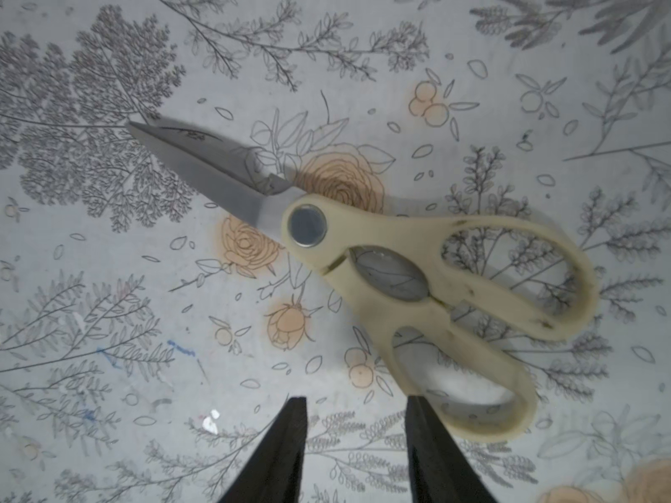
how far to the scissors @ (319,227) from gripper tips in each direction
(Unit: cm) left by 1.5 centimetres, up by 4.6 centimetres and forward by 3.9 centimetres
